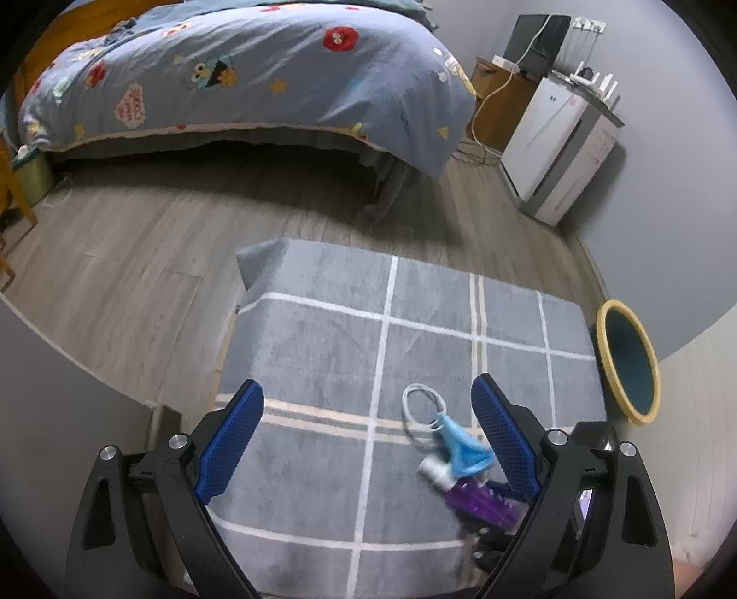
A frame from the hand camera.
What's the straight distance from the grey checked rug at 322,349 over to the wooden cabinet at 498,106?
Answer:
62.5 in.
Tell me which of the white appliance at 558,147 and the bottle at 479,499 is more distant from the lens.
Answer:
The white appliance.
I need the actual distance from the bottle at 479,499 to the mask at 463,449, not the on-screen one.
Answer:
2.2 in.
